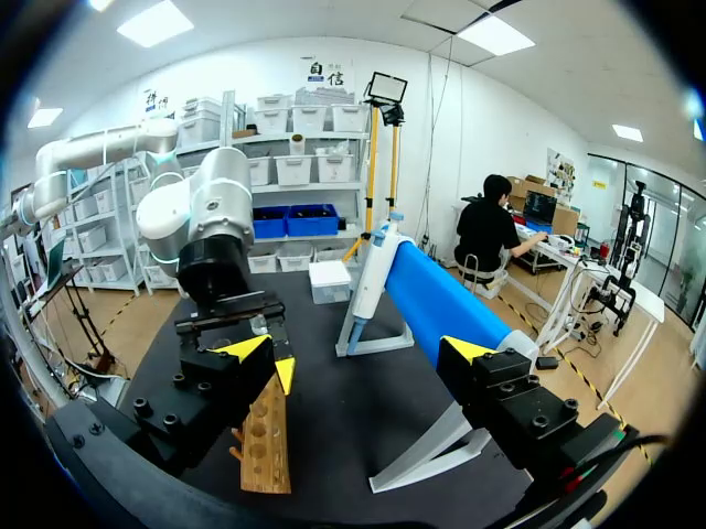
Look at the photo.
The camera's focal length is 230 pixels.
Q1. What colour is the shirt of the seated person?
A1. The seated person's shirt is black.

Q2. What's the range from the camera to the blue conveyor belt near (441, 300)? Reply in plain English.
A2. From the lens, the blue conveyor belt near (441, 300) is about 0.19 meters away.

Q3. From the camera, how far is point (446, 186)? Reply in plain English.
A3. In this image, the depth of point (446, 186) is roughly 2.53 meters.

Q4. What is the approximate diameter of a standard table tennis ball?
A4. About 40 millimetres

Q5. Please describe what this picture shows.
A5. A robot gripper's jaws are seen above a dark tabletop holding a wooden block with holes and a blue roller-like device on white supports, with storage shelves and a person seated at a desk in the background.

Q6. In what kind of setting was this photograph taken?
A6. An indoor robotics laboratory or workshop

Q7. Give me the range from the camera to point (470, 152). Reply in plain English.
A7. The estimated depth of point (470, 152) from the camera is 2.42 meters.

